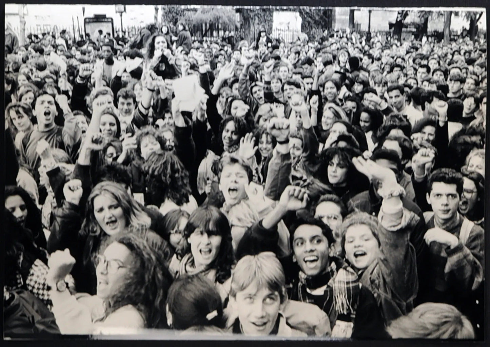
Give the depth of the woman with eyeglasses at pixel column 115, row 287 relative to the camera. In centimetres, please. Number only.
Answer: 323.0
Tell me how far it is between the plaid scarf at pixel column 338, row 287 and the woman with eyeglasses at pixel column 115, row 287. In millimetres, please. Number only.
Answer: 1041
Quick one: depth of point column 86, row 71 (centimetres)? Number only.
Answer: 324.7
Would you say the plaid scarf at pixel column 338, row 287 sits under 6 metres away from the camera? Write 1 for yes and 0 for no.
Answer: 1
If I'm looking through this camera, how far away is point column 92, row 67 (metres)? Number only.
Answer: 3.247
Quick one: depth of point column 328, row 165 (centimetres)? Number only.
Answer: 325.1
